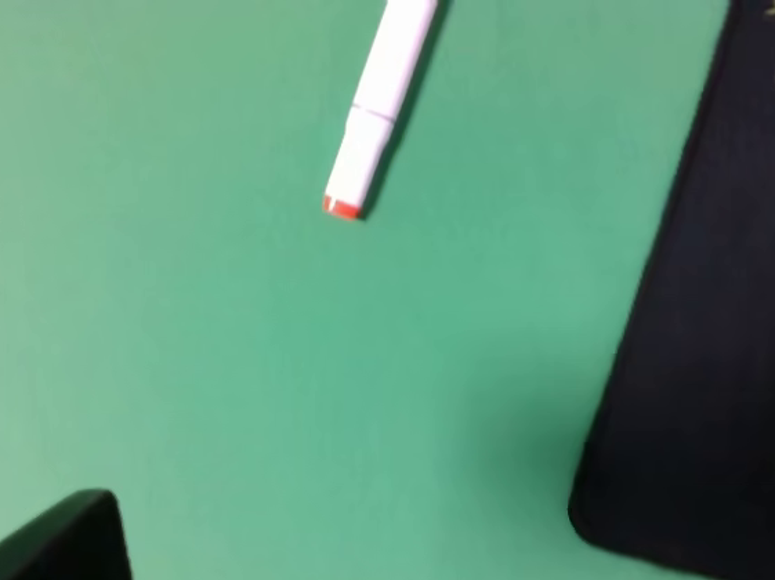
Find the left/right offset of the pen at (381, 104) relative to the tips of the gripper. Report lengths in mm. left 22 mm
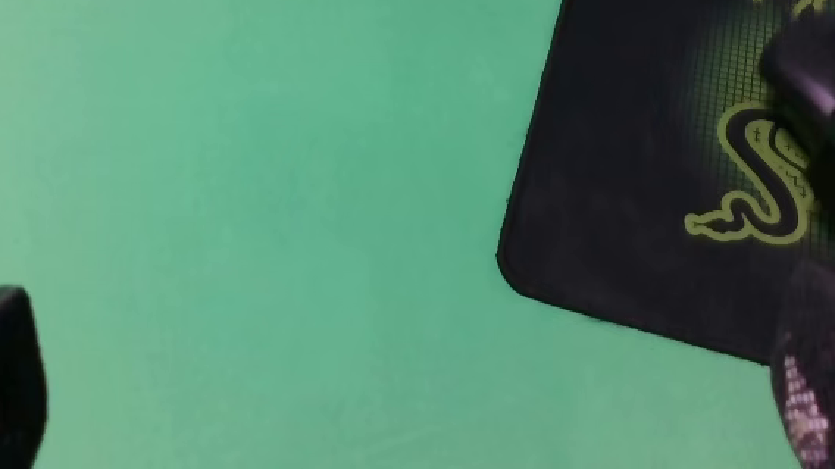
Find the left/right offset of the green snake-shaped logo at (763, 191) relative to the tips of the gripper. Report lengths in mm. right 165 mm
